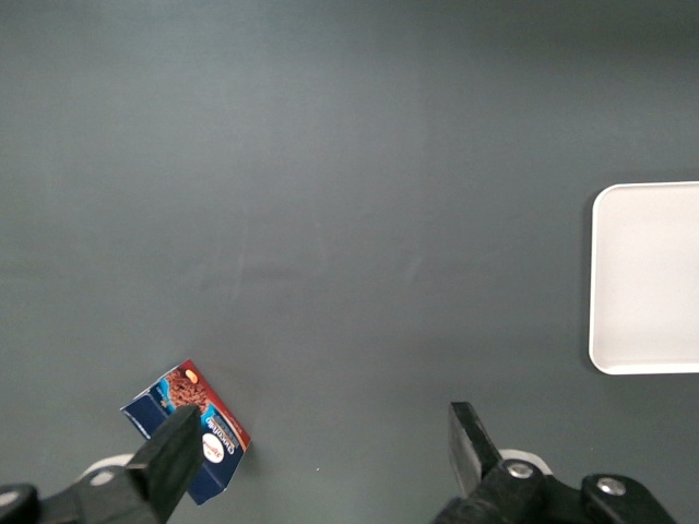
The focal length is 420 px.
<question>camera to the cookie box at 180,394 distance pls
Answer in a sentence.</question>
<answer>From the look of it, the cookie box at 180,394 is 560 mm from the camera.</answer>
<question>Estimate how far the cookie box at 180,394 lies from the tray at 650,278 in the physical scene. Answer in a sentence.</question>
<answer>The 3D distance between the tray at 650,278 and the cookie box at 180,394 comes to 662 mm.</answer>
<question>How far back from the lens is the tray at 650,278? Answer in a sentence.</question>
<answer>The tray at 650,278 has a depth from the camera of 586 mm.</answer>
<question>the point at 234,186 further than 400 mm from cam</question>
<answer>Yes</answer>
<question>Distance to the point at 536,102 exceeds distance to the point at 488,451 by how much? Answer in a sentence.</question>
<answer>With the point at 488,451 set to zero depth, the point at 536,102 sits at 455 mm.</answer>
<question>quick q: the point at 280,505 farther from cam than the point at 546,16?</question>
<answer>Yes</answer>
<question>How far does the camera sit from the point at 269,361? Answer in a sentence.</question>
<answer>Measured from the camera, the point at 269,361 is 623 mm away.</answer>
